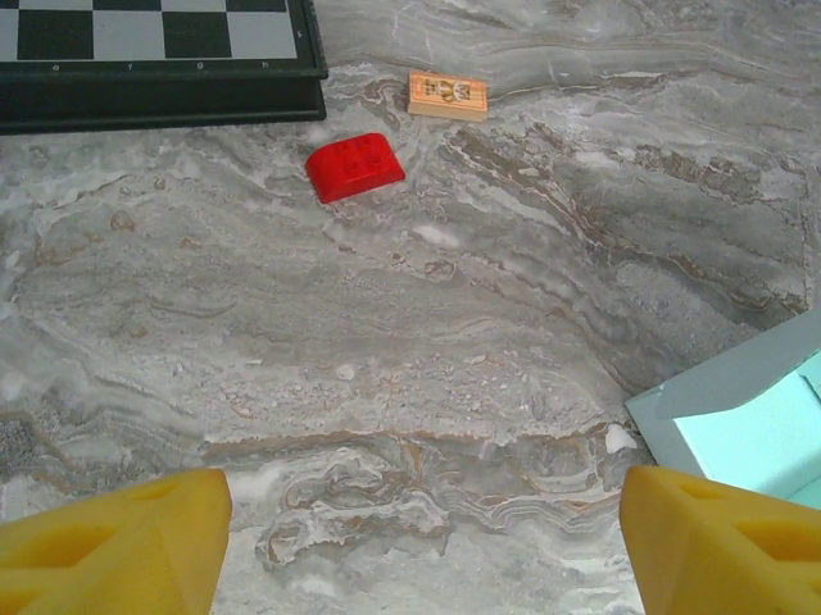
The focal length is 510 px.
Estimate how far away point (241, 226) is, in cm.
32.5
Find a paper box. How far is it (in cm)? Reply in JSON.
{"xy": [734, 422], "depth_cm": 34.1}
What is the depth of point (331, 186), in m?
0.333
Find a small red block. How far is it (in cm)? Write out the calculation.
Pixel: (349, 167)
Edge pixels: (311, 179), (393, 153)
Size in pixels = √((393 − 311)² + (179 − 153)²) = 86 px
True size ≈ 5.9 cm
Distance from the camera = focal length × true size ÷ size in pixels = 510 × 5.9 ÷ 86 = 35.0 cm
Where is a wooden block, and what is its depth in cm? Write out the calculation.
Pixel: (449, 96)
Edge pixels: (410, 92), (486, 101)
Size in pixels = √((486 − 410)² + (101 − 92)²) = 77 px
True size ≈ 5.9 cm
Distance from the camera = focal length × true size ÷ size in pixels = 510 × 5.9 ÷ 77 = 39.1 cm
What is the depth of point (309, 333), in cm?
30.9
